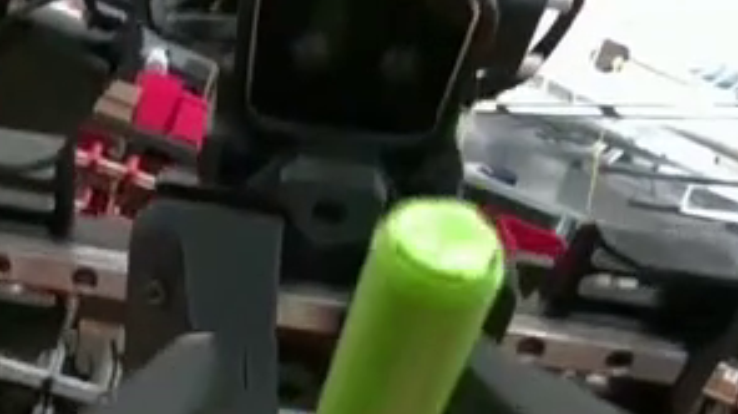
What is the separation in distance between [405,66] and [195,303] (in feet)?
0.223

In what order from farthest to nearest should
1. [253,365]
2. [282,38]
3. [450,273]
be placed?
1. [282,38]
2. [253,365]
3. [450,273]

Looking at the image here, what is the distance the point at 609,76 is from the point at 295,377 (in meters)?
5.316

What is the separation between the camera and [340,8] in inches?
6.68

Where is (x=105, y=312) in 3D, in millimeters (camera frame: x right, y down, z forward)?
(-61, 24, 177)

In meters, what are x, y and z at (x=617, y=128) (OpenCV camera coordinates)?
(1.539, -0.495, 5.402)

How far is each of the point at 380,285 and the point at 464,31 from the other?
9.9 centimetres

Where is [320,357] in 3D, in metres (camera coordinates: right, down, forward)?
(-0.012, 0.034, 0.182)

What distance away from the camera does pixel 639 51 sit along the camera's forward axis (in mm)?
5301

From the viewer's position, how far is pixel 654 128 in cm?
539.4

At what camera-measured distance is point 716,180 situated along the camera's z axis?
5426 mm

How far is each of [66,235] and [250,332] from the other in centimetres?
5.2

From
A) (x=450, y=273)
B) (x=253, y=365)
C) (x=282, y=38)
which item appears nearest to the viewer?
(x=450, y=273)

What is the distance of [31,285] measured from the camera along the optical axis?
0.558 ft

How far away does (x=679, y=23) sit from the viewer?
16.541ft

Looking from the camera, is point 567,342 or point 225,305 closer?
point 225,305

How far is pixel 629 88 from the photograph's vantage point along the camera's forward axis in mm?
5239

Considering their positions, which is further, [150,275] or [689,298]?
[689,298]

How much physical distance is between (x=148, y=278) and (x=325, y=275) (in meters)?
0.041

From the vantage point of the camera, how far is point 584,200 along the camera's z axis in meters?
5.491

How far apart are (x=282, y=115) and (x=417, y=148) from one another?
32 millimetres

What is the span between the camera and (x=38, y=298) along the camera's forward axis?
6.80 inches
